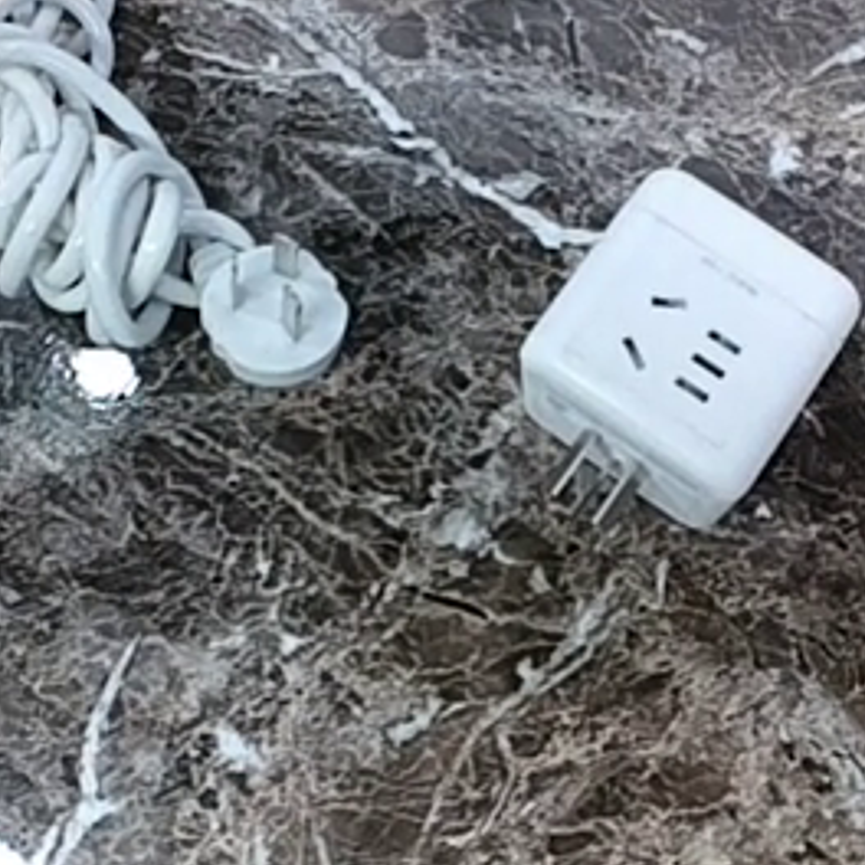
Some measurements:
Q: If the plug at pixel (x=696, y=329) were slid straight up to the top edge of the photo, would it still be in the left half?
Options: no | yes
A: no
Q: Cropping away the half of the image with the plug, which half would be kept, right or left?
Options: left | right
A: left
